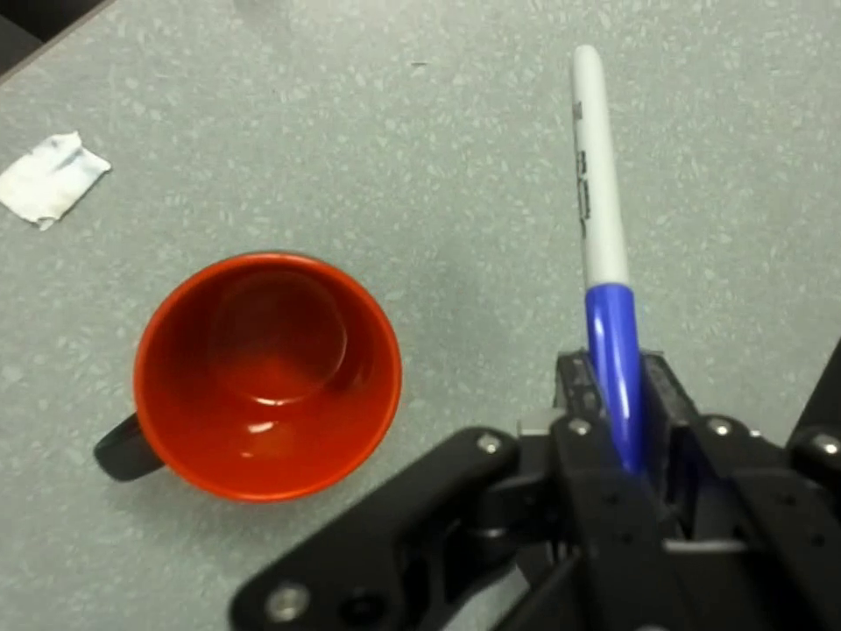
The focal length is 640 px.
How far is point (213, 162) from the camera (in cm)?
28.5
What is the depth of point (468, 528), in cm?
11.8
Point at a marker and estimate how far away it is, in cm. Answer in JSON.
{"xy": [611, 303], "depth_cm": 16.8}
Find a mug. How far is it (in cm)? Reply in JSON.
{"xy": [267, 365], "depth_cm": 29.0}
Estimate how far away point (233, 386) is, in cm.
28.4
